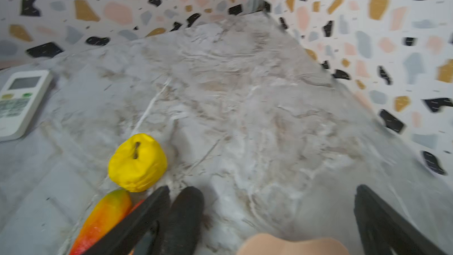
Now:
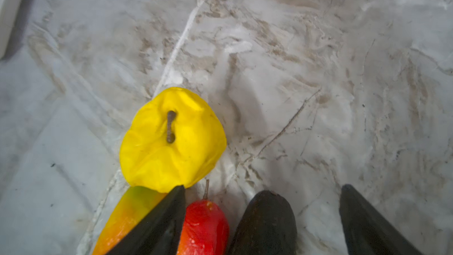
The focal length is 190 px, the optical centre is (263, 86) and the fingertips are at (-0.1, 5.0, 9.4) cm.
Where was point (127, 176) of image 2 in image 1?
[111, 175]
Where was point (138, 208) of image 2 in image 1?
[113, 199]
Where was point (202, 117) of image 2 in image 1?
[153, 143]
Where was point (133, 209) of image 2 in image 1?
[110, 200]
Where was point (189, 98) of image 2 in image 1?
[147, 136]
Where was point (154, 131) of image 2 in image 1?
[128, 152]
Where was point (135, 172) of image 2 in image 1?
[116, 172]
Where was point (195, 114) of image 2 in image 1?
[149, 142]
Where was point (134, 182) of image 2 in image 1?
[114, 178]
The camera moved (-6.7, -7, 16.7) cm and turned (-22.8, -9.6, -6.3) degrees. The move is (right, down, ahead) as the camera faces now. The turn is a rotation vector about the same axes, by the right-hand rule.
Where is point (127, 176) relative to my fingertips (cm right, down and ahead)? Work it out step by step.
Match in image 1: (111, 175)
Lens distortion: small
With the camera's turn undone = (111, 175) rotated by (22.8, 9.6, 6.3) degrees = (163, 77)
Parallax in y = 77 - 176 = -99 px
Pixels from centre = 77 - 86 = -9 px
Depth = (focal length × move down - pixels from centre × move ahead) / parallax = (190 × (-7) - (-9) × 16.7) / (-99) = (-1330 - (-150.3)) / (-99) = -1179.7 / (-99) = 11.9 cm
Right of the camera ≈ -8.5 cm
Down from the camera ≈ 5.3 cm
From the fingertips = (right, down, depth) - fingertips = (-8.5, 5.3, 11.9) - (-0.1, 5.0, 9.4) = (-8.4, 0.3, 2.5) cm
Would the fingertips close on that exact spot? no
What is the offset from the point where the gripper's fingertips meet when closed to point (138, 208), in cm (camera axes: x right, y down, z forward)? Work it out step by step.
Match in image 1: (113, 199)
Lens distortion: small
With the camera's turn undone = (113, 199) rotated by (22.8, 9.6, 6.3) degrees = (167, 95)
Parallax in y = 95 - 208 = -113 px
Pixels from centre = 95 - 86 = 9 px
Depth = (focal length × move down - pixels from centre × move ahead) / parallax = (190 × (-7) - 9 × 16.7) / (-113) = (-1330 - 150.3) / (-113) = -1480.3 / (-113) = 13.1 cm
Right of the camera ≈ -8.7 cm
Down from the camera ≈ 7.9 cm
From the fingertips = (right, down, depth) - fingertips = (-8.7, 7.9, 13.1) - (-0.1, 5.0, 9.4) = (-8.6, 2.9, 3.7) cm
Would the fingertips close on that exact spot? no
